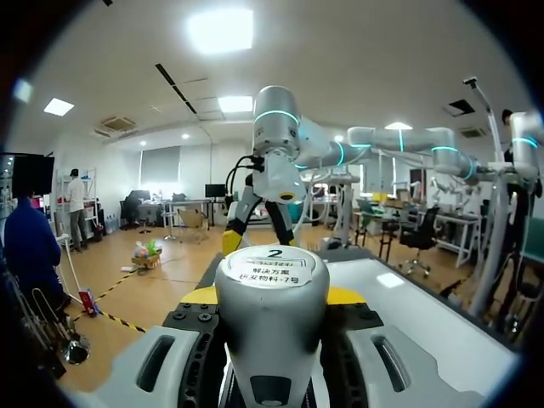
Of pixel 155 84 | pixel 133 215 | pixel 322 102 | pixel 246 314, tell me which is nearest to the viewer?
pixel 246 314

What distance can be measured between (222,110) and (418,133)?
11.007 ft

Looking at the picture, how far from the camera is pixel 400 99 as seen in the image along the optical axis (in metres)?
2.01

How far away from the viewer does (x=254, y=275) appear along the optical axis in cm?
6.7

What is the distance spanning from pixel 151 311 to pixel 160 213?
391.1cm

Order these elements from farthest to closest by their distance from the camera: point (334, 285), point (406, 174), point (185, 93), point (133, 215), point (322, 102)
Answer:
point (406, 174), point (133, 215), point (322, 102), point (185, 93), point (334, 285)

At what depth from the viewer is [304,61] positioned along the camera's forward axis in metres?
1.63

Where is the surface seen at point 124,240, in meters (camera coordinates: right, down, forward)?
(-3.331, 0.665, 2.860)

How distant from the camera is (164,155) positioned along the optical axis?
437.7cm

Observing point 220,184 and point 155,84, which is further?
point 220,184

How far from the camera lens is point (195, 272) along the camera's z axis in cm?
210.3

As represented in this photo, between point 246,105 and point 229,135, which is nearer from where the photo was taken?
point 246,105

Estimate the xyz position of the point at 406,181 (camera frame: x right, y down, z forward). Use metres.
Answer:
(3.887, -0.872, 4.303)

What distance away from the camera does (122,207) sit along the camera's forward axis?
3.80 m

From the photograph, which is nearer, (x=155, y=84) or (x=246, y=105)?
(x=155, y=84)

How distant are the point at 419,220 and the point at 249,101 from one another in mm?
4315

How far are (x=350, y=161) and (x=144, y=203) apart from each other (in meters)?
5.32

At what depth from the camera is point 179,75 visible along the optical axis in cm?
162.6

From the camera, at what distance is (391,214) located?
209.3cm

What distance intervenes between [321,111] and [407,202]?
9.146ft

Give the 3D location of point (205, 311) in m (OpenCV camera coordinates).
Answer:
(-0.034, 0.048, 0.071)

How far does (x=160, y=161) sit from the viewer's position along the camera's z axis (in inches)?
171.32

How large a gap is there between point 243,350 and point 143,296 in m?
2.04
